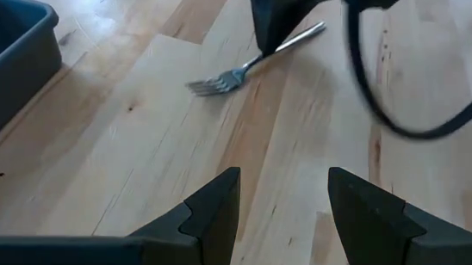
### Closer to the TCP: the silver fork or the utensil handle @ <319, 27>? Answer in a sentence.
Of the silver fork and the utensil handle @ <319, 27>, the one the claw is nearest to is the silver fork.

